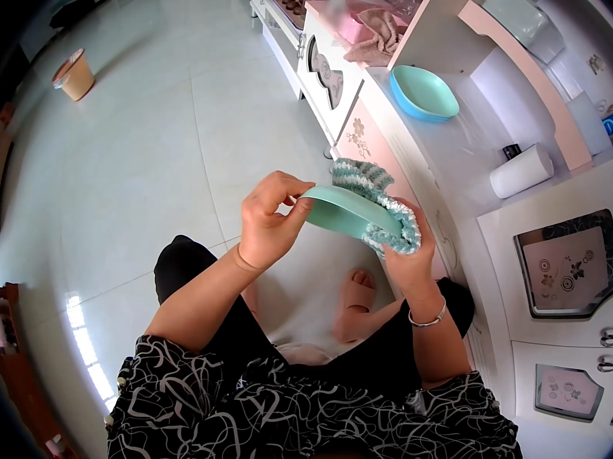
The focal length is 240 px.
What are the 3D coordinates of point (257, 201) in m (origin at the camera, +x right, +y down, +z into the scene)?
(-0.046, -0.026, 0.217)

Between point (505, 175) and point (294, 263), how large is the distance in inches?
24.21

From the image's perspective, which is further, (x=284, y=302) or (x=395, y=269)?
(x=284, y=302)

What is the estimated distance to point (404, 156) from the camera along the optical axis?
0.389 metres

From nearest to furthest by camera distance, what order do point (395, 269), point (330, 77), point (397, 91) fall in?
point (395, 269), point (397, 91), point (330, 77)

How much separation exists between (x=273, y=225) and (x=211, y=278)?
3.93 inches

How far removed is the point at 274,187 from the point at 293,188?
0.065 feet

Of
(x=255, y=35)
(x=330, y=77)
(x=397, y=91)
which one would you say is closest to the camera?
(x=397, y=91)

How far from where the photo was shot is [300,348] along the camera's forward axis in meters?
0.492

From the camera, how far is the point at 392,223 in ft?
0.707

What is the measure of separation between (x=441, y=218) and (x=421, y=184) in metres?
0.071

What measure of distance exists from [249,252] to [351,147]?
439 millimetres

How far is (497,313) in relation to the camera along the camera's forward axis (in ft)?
0.952

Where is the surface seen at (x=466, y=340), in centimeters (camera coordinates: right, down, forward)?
(33.2, 23.7, 37.1)

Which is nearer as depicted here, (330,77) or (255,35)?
(330,77)

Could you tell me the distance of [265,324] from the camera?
24.60 inches

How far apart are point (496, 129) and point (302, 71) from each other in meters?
0.634

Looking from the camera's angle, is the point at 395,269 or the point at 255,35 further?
the point at 255,35

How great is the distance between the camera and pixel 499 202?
0.340 m

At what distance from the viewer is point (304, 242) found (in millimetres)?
762

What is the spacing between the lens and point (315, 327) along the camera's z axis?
0.682 metres

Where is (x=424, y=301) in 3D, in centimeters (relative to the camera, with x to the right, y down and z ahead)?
(13.9, 8.6, 24.5)

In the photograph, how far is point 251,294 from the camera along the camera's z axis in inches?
24.38
